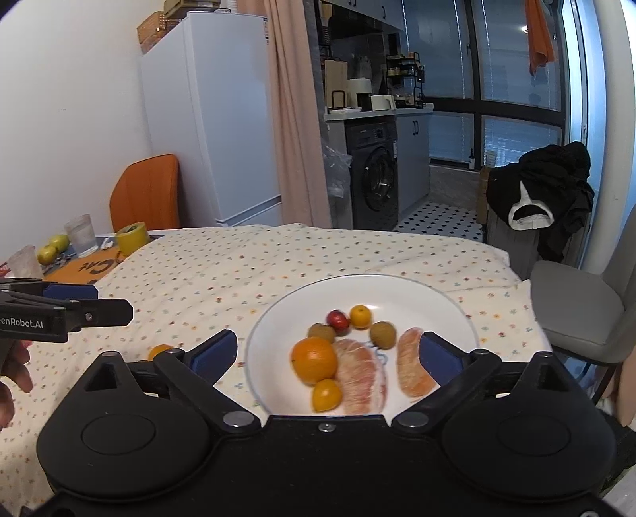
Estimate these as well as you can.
- Please compare the point at (483, 32) and the point at (194, 284) and say which is nearer to the camera.
- Pretty sure it's the point at (194, 284).
- Roughly how far is the point at (256, 240) from the point at (173, 344) in the actual scene?
- Roughly 25.1 cm.
- what depth is the point at (455, 313) at
- 26.4 cm, roughly.
- Camera distance of the point at (508, 131)?
- Estimated at 200.7 cm.
- Which lies at a shorter distance from the camera: the point at (173, 344) or the point at (256, 240)?
- It's the point at (173, 344).
- Compute the depth of the point at (515, 152) in camera coordinates.
- 205.3 cm.
